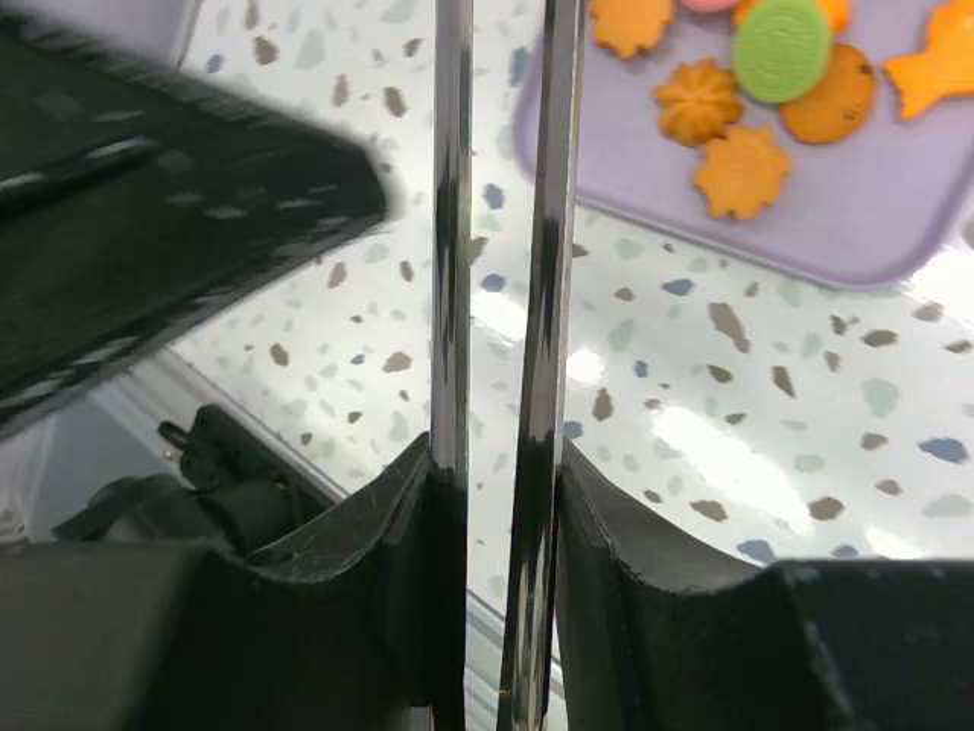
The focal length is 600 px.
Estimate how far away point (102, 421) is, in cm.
52.1
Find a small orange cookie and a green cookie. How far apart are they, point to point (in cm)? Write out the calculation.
Small orange cookie: pixel (746, 168), depth ≈ 28.6 cm
Green cookie: pixel (783, 44), depth ≈ 26.4 cm
Offset in the image plane ≈ 4.9 cm
Depth offset = 28.6 − 26.4 = 2.2 cm
Straight-line distance = √(offset in the image plane² + depth offset²) = √(4.9² + 2.2²) = 5.4 cm
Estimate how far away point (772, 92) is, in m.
0.275
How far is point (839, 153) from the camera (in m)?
0.281
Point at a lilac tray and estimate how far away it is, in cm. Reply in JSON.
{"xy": [871, 201], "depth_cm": 27.9}
